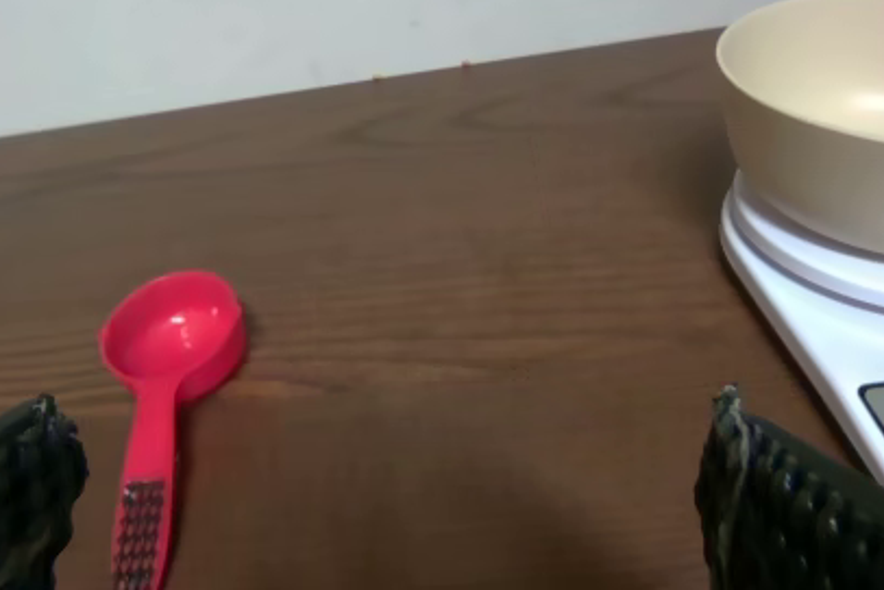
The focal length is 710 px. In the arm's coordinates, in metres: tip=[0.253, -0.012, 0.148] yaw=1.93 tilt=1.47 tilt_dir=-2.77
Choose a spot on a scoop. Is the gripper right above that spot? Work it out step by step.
Scoop: at (175, 329)
Going straight down, the gripper lands: below the picture
Offset right in the picture ≈ -0.135 m
Offset up in the picture ≈ 0.206 m
Picture right, in the arm's axes = (cos(yaw), sin(yaw)) = (cos(1.93), sin(1.93)) = (-0.352, 0.936)
Picture up, in the arm's axes = (-sin(yaw), cos(yaw)) = (-0.936, -0.352)
Move = offset right × picture right + offset up × picture up = -0.135 × (-0.352, 0.936) + 0.206 × (-0.936, -0.352) = (-0.145, -0.199) m
Target = tip + move = (0.253, -0.012) + (-0.145, -0.199) = (0.108, -0.211) m
Distance to move = √((-0.145)² + (-0.199)²) = 0.246 m
Lined up (within 0.02 m)? 0.246 ≥ 0.02, so no
